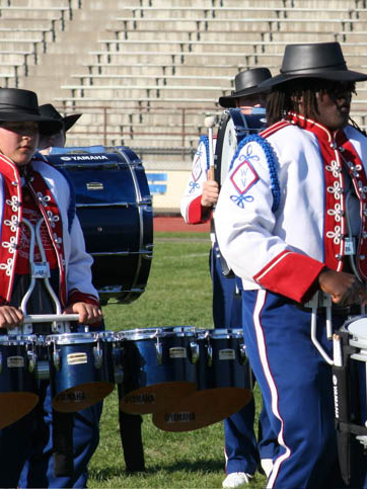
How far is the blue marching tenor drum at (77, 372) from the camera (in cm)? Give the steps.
Opposite edges: (79, 332), (79, 412)
Real size ≈ 28.8 cm
Size in pixels = 412 - 332 = 80 px
Focal length ≈ 2380 px
Depth = focal length × real size / size in pixels = 2380 × 28.8 / 80 = 856.8 cm
